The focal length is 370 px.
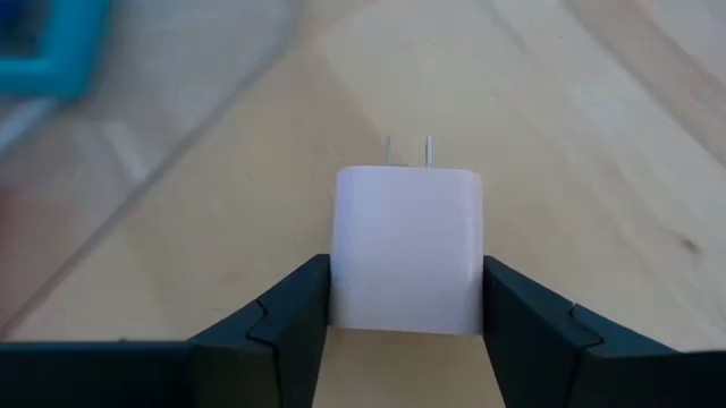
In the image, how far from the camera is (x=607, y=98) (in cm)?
13.5

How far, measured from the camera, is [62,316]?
0.393 feet

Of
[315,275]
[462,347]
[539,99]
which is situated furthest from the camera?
[539,99]

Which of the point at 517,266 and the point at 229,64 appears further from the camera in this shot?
the point at 229,64

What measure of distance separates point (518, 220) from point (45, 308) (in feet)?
0.527

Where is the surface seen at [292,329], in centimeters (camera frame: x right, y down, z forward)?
(-1.4, 2.3, 7.0)

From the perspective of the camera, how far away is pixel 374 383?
4.40 inches

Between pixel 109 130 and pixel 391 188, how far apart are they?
0.112m

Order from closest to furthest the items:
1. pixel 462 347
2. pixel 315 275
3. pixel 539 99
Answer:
1. pixel 315 275
2. pixel 462 347
3. pixel 539 99

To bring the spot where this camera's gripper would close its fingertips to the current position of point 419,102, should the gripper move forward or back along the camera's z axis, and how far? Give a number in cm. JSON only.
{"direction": "forward", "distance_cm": 2.7}

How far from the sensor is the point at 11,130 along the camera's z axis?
13.8 cm

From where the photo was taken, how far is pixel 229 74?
5.58 inches

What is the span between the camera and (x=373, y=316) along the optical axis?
94mm

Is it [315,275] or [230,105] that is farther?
[230,105]

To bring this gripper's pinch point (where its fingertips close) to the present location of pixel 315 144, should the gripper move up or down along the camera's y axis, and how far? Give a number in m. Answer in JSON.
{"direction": "up", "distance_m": 0.042}

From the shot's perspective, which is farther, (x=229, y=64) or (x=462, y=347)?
(x=229, y=64)

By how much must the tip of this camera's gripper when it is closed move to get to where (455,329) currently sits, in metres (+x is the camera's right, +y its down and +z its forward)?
(0.012, 0.012, -0.017)

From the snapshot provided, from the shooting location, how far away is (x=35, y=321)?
0.119 metres

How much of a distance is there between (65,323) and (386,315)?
0.352 feet

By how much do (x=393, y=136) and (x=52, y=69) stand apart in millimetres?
127

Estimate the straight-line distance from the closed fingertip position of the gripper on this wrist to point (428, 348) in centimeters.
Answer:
2.7

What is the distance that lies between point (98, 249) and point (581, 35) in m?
0.195

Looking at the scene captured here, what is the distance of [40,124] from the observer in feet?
0.455

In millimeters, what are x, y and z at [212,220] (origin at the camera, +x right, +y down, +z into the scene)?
(-53, 4, 127)

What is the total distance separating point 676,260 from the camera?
11.9 cm

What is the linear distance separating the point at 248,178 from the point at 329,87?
0.046m

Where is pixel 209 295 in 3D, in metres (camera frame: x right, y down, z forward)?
(-0.052, 0.029, 0.120)
